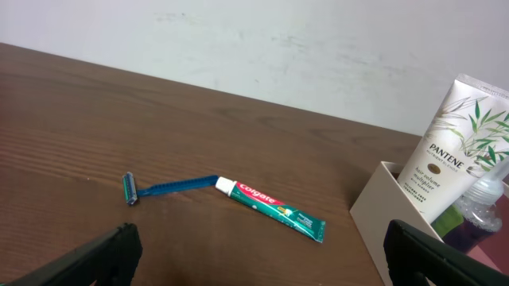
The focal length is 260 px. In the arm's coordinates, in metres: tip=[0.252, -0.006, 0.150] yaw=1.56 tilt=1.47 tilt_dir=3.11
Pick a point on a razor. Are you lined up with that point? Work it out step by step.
Razor: at (172, 187)
Going straight down, the gripper lands: below the image
Gap right in the image: about -0.068 m
Gap up in the image: about 0.181 m
Image right, in the arm's axes = (cos(yaw), sin(yaw)) = (cos(1.56), sin(1.56)) = (0.011, 1.000)
Image up, in the arm's axes = (-sin(yaw), cos(yaw)) = (-1.000, 0.011)
Move = gap right * image right + gap up * image up = -0.068 * (0.011, 1.000) + 0.181 * (-1.000, 0.011) = (-0.182, -0.066) m
New position = tip + move = (0.252, -0.006) + (-0.182, -0.066) = (0.070, -0.072) m
Length of the move = sqrt((-0.182)^2 + (-0.066)^2) = 0.194 m
Lined up (within 0.02 m)? 0.194 >= 0.02, so no
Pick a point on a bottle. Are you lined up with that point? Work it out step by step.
Bottle: at (469, 222)
Going straight down, the gripper lands: below the image
Gap right in the image: about 0.236 m
Gap up in the image: about 0.114 m
Image right, in the arm's axes = (cos(yaw), sin(yaw)) = (cos(1.56), sin(1.56)) = (0.011, 1.000)
Image up, in the arm's axes = (-sin(yaw), cos(yaw)) = (-1.000, 0.011)
Move = gap right * image right + gap up * image up = 0.236 * (0.011, 1.000) + 0.114 * (-1.000, 0.011) = (-0.111, 0.237) m
New position = tip + move = (0.252, -0.006) + (-0.111, 0.237) = (0.141, 0.231) m
Length of the move = sqrt((-0.111)^2 + 0.237^2) = 0.262 m
Lined up (within 0.02 m)? 0.262 >= 0.02, so no
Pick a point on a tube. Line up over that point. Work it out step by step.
Tube: at (464, 144)
Going straight down, the gripper lands: below the image
Gap right in the image: about 0.195 m
Gap up in the image: about 0.136 m
Image right, in the arm's axes = (cos(yaw), sin(yaw)) = (cos(1.56), sin(1.56)) = (0.011, 1.000)
Image up, in the arm's axes = (-sin(yaw), cos(yaw)) = (-1.000, 0.011)
Move = gap right * image right + gap up * image up = 0.195 * (0.011, 1.000) + 0.136 * (-1.000, 0.011) = (-0.134, 0.196) m
New position = tip + move = (0.252, -0.006) + (-0.134, 0.196) = (0.118, 0.190) m
Length of the move = sqrt((-0.134)^2 + 0.196^2) = 0.237 m
Lined up before moving (within 0.02 m)? 0.237 >= 0.02, so no
